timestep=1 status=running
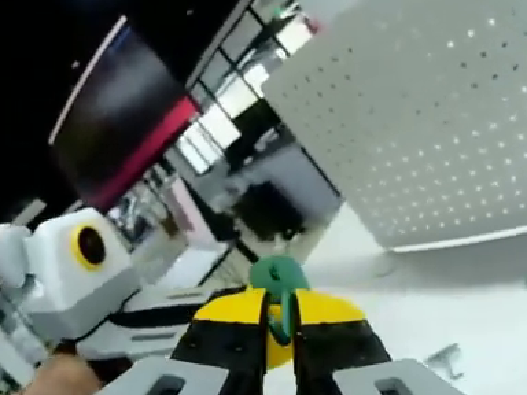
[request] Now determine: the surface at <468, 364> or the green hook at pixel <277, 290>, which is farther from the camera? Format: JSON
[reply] {"result": "surface at <468, 364>"}
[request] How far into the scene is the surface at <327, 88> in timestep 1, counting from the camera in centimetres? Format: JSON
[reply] {"result_cm": 34.3}
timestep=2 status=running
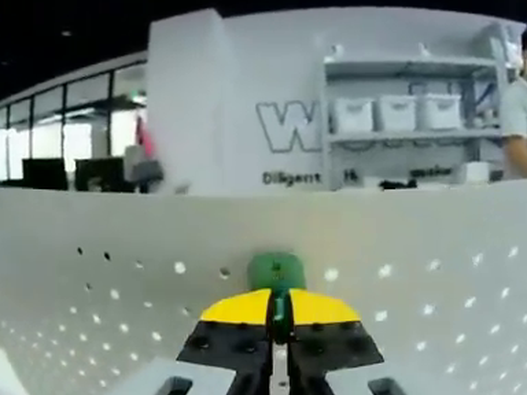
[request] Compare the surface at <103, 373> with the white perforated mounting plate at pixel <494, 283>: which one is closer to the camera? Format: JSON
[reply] {"result": "white perforated mounting plate at pixel <494, 283>"}
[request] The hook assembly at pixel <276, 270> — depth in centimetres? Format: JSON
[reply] {"result_cm": 13.1}
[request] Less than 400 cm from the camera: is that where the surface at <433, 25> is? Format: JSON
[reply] {"result": true}
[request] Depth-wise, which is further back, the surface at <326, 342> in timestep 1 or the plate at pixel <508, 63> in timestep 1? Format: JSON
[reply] {"result": "plate at pixel <508, 63> in timestep 1"}
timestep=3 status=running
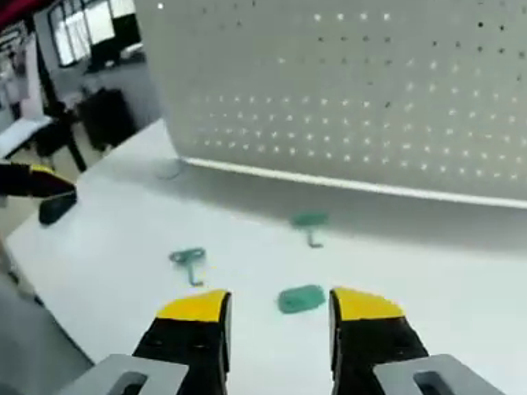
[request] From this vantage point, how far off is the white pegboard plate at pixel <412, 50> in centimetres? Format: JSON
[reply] {"result_cm": 24.5}
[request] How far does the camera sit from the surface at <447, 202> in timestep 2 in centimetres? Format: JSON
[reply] {"result_cm": 11.7}
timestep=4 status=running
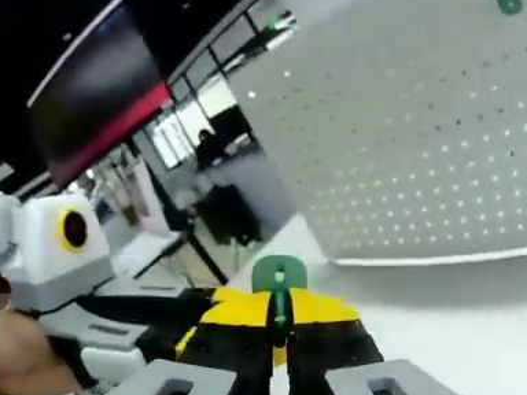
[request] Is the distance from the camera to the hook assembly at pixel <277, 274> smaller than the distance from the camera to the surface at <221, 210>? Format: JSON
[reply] {"result": true}
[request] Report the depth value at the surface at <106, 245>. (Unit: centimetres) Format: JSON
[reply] {"result_cm": 17.9}
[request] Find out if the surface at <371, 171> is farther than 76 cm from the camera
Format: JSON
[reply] {"result": false}
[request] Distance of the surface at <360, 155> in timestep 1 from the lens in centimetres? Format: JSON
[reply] {"result_cm": 38.8}
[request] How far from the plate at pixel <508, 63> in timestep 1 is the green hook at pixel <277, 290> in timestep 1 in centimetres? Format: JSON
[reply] {"result_cm": 28.6}
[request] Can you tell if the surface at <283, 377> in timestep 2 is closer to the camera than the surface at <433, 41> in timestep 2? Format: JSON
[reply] {"result": true}
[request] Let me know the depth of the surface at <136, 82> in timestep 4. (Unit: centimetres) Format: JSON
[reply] {"result_cm": 63.9}
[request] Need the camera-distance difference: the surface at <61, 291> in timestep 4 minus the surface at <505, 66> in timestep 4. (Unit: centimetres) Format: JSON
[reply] {"result_cm": -5.3}
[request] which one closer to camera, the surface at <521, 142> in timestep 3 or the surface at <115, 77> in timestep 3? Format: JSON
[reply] {"result": "surface at <521, 142> in timestep 3"}
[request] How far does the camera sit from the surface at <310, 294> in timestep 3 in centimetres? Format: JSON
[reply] {"result_cm": 27.1}
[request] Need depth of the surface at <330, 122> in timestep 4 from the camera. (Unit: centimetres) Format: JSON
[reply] {"result_cm": 35.8}
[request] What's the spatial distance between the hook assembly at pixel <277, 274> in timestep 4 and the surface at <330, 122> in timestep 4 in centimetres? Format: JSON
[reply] {"result_cm": 27.6}
